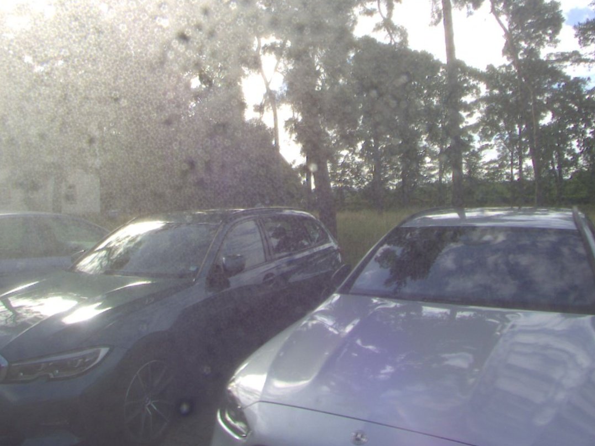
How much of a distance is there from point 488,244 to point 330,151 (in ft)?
28.0

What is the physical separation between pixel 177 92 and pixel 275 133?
186cm

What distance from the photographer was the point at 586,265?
314 cm

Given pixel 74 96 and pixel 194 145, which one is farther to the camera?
pixel 194 145

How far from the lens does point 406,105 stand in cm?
1214

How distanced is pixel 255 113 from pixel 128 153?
16497 millimetres

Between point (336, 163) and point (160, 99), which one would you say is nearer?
point (160, 99)

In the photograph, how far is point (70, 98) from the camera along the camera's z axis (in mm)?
23773

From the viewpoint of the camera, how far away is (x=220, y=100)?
23.0 m

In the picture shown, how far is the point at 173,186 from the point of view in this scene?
24117 mm

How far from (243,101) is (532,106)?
104 feet

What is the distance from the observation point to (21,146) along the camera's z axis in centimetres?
2761

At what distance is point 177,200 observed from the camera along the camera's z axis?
79.8 feet

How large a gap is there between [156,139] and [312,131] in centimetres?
1419

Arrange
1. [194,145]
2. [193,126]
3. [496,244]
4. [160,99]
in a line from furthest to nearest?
1. [194,145]
2. [193,126]
3. [160,99]
4. [496,244]

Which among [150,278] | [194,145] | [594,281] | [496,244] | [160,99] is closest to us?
[594,281]

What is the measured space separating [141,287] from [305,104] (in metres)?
6.11

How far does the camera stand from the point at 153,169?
26.3 meters

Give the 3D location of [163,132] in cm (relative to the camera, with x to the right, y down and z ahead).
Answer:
(-613, -395, 2430)

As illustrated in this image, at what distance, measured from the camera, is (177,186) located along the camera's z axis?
2452 cm

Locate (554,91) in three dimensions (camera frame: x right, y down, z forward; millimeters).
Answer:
(23352, -11569, 50771)

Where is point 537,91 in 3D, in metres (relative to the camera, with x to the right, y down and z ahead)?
(21.75, -11.56, 50.55)

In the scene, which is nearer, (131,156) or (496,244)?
(496,244)
